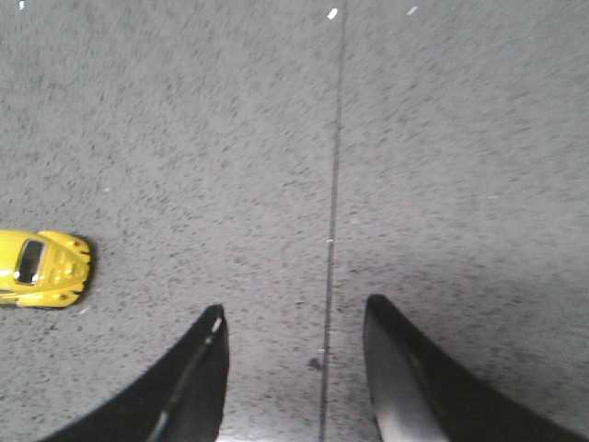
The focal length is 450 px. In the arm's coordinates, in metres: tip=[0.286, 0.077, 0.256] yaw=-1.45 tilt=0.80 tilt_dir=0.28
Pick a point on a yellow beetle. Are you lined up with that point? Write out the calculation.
Yellow beetle: at (43, 264)
Going straight down, the gripper lands at: (347, 379)
Error right in the image ≈ -0.168 m
Error up in the image ≈ 0.064 m
Image right, in the arm's axes = (cos(yaw), sin(yaw)) = (cos(-1.45), sin(-1.45)) = (0.121, -0.993)
Image up, in the arm's axes = (-sin(yaw), cos(yaw)) = (0.993, 0.121)
Move = error right · image right + error up · image up = -0.168 · (0.121, -0.993) + 0.064 · (0.993, 0.121) = (0.043, 0.175) m
New position = tip + move = (0.286, 0.077) + (0.043, 0.175) = (0.329, 0.252) m
Length of the move = √(0.043² + 0.175²) = 0.180 m
Lined up (within 0.02 m)? 0.180 ≥ 0.02, so no
